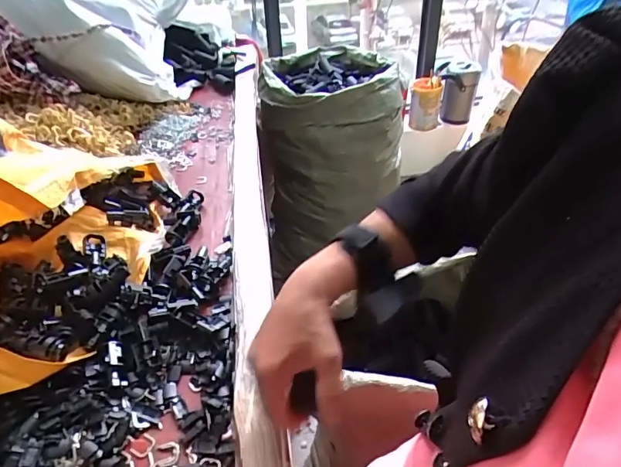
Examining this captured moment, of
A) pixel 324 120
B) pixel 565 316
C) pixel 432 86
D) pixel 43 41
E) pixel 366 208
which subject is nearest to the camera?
pixel 565 316

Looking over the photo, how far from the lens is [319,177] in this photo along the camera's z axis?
1173mm

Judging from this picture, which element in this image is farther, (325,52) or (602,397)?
(325,52)

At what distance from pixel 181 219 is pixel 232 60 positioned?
2.110 feet

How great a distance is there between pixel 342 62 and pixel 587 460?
124.4 cm

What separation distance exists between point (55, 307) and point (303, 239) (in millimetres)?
910

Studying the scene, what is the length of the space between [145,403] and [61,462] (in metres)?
0.080

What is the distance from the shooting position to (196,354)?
0.473 metres

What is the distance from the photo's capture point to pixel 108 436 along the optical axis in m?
0.411

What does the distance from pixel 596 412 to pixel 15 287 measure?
22.63 inches

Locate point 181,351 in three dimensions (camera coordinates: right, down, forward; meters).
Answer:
(-0.138, 0.126, 0.481)

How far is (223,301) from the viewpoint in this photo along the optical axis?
1.774ft

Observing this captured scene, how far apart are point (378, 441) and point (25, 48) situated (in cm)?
95.0

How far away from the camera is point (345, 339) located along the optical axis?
2.701 ft

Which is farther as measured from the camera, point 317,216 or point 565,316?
point 317,216

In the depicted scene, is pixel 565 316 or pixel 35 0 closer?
pixel 565 316

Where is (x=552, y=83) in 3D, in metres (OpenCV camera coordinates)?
(0.119, -0.073, 0.221)

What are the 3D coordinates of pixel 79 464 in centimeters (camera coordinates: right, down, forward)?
(-20.2, 20.2, 39.2)

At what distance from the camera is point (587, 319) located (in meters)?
0.182

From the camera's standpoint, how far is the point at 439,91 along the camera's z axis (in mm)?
1732

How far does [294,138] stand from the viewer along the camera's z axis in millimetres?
1128

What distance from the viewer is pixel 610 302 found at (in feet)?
0.580

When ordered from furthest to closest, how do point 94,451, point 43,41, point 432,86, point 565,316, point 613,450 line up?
point 432,86
point 43,41
point 94,451
point 565,316
point 613,450
